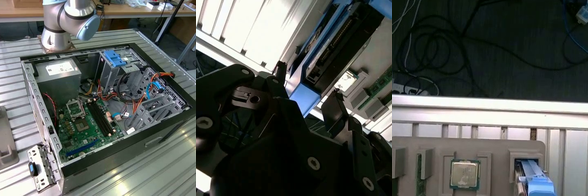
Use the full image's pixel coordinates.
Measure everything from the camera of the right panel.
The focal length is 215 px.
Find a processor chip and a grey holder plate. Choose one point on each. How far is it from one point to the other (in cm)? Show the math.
Processor chip: at (464, 173), depth: about 26.7 cm
Grey holder plate: at (491, 148), depth: about 28.2 cm
Offset in the image plane: about 4.5 cm
Depth offset = 28.2 - 26.7 = 1.5 cm
Total distance = sqrt(offset in the image plane^2 + depth offset^2) = sqrt(4.5^2 + 1.5^2) = 4.7 cm
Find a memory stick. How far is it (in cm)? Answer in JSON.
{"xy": [420, 194], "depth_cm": 26.0}
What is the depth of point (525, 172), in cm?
19.1
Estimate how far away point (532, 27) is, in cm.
111.0
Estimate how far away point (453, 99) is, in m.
0.287
